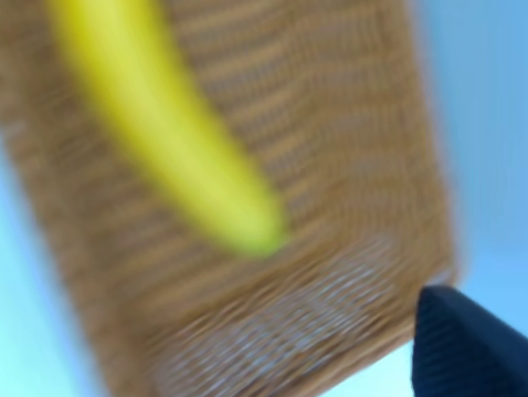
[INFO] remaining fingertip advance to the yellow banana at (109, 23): 16.2 centimeters
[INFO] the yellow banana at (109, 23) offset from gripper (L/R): left: 3.0 centimeters
